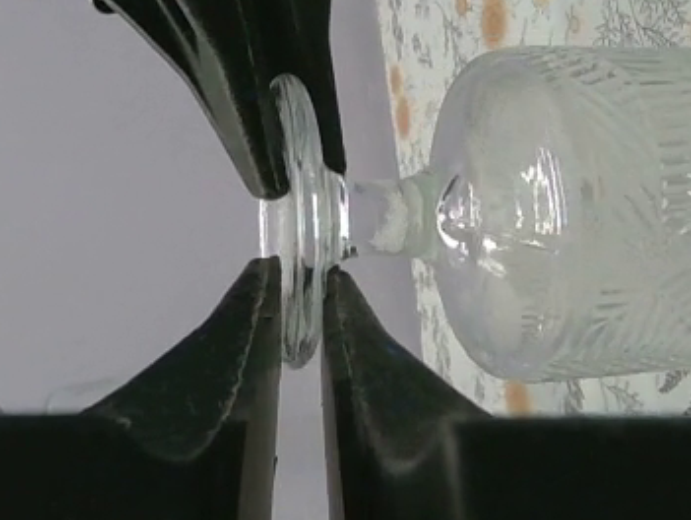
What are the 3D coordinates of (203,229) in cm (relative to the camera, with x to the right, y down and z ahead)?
(-13.4, -2.9, 72.4)

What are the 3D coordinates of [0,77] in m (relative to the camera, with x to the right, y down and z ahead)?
(-0.321, -0.169, 0.691)

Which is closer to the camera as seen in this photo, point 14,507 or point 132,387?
point 14,507

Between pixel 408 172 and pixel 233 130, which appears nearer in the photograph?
pixel 233 130

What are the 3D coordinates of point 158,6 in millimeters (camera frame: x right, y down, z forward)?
(-44, -60, 176)

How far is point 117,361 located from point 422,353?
27.6 centimetres

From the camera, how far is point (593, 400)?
1.485 ft

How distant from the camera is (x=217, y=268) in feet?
2.373

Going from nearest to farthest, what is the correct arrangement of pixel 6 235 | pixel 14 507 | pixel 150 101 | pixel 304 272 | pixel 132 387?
pixel 14 507
pixel 132 387
pixel 304 272
pixel 6 235
pixel 150 101

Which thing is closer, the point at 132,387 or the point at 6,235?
the point at 132,387

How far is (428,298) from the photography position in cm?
70.0

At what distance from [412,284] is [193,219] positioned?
21.8 cm

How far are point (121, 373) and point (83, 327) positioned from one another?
0.172ft

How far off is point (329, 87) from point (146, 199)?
593 mm

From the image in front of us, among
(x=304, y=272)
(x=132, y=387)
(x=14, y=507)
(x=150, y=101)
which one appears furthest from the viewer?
(x=150, y=101)

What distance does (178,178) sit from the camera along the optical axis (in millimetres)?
723

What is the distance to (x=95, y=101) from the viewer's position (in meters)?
0.711

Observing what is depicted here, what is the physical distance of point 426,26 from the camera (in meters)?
0.636

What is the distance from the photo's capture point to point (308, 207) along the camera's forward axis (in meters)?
0.144

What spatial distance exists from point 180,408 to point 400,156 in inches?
26.43

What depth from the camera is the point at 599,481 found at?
3.4 cm

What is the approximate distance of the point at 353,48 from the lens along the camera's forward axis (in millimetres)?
786

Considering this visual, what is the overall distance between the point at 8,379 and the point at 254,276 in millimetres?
612
